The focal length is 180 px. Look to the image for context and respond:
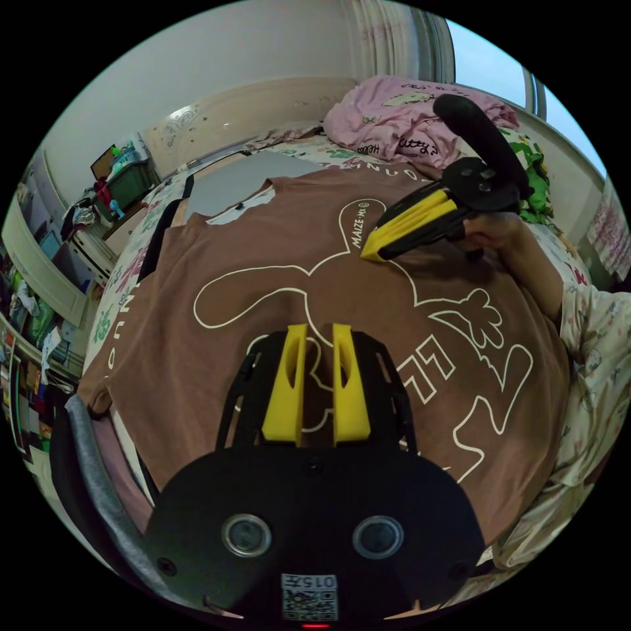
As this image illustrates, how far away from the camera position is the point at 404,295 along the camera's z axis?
0.645ft

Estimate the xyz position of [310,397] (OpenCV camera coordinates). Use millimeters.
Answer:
(-6, 68, 159)

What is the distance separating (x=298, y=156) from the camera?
58.5cm

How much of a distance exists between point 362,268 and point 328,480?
214 mm

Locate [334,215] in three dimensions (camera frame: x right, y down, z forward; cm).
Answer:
(2.8, -17.5, 27.3)

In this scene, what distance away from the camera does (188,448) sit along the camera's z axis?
5.62 inches

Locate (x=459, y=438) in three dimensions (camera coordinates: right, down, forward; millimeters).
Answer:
(135, 109, 123)

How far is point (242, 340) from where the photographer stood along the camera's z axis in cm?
19.2

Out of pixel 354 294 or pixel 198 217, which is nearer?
pixel 354 294

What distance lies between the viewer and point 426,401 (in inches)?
5.71

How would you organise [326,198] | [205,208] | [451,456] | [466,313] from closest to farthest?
[451,456], [466,313], [326,198], [205,208]

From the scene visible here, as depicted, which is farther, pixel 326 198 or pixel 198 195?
pixel 198 195

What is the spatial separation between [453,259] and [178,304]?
404 millimetres

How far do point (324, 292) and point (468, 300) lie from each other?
18.5 centimetres

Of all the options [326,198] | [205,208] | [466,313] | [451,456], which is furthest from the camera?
[205,208]

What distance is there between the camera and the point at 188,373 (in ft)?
0.593

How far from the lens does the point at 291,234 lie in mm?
263

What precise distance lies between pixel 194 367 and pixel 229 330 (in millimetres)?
61

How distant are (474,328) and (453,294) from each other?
0.050 m

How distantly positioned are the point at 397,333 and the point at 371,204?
0.786 ft

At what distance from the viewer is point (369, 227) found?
246 millimetres

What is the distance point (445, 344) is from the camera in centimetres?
16.7
